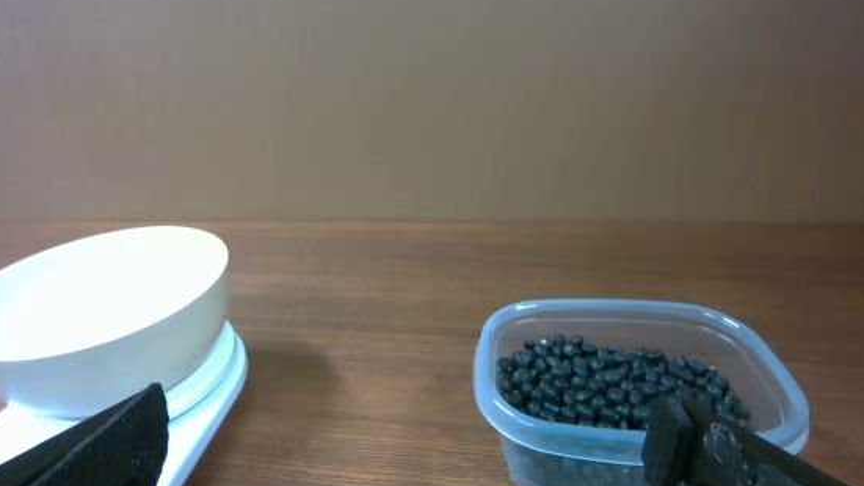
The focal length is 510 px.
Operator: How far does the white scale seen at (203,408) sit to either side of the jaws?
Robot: Something like 14 centimeters left.
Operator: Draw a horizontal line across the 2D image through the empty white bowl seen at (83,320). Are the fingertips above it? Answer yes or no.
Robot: No.
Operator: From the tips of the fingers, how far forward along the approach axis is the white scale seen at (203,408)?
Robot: 18 centimeters along the approach axis.
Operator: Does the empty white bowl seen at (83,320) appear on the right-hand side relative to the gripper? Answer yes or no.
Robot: No
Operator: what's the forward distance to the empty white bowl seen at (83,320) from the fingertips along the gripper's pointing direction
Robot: I'd say 25 centimeters.
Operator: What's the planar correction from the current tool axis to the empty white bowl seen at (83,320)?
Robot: Move the gripper 26 centimeters left and 15 centimeters down.
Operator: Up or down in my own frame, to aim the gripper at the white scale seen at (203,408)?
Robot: In gripper coordinates, the vertical direction toward the white scale seen at (203,408) is down.
